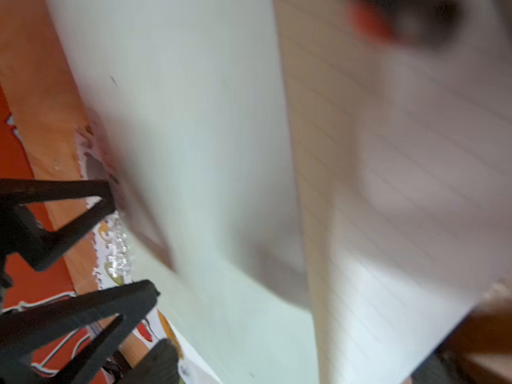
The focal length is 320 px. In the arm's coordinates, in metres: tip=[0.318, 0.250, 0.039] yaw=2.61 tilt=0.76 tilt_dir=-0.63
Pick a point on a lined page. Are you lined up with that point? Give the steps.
Lined page: at (428, 210)
Going straight down, the gripper lands at: (347, 308)
Offset right in the picture ≈ 0.021 m
Offset up in the picture ≈ 0.044 m
Picture right, in the arm's axes = (cos(yaw), sin(yaw)) = (cos(2.61), sin(2.61)) = (-0.862, 0.507)
Picture up, in the arm's axes = (-sin(yaw), cos(yaw)) = (-0.507, -0.862)
Move = offset right * picture right + offset up * picture up = 0.021 * (-0.862, 0.507) + 0.044 * (-0.507, -0.862) = (-0.040, -0.027) m
New position = tip + move = (0.318, 0.250) + (-0.040, -0.027) = (0.278, 0.223) m
Distance to move = sqrt((-0.040)^2 + (-0.027)^2) = 0.048 m
Lined up (within 0.02 m)? 0.048 >= 0.02, so no
